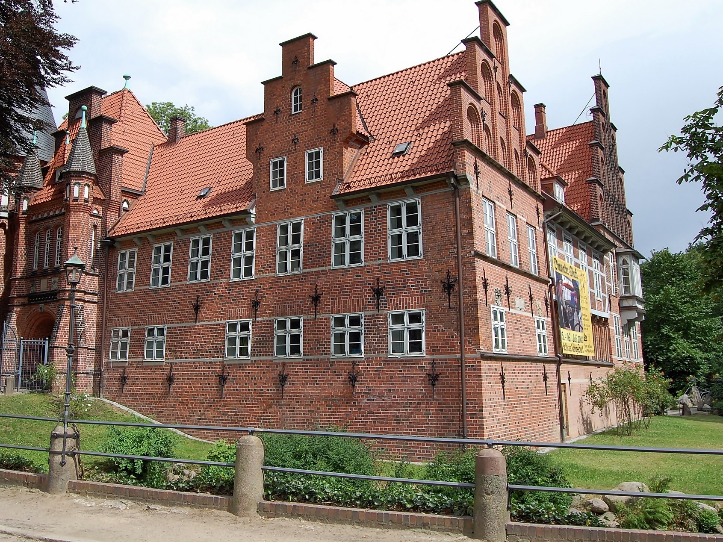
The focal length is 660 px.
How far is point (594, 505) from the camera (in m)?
8.797
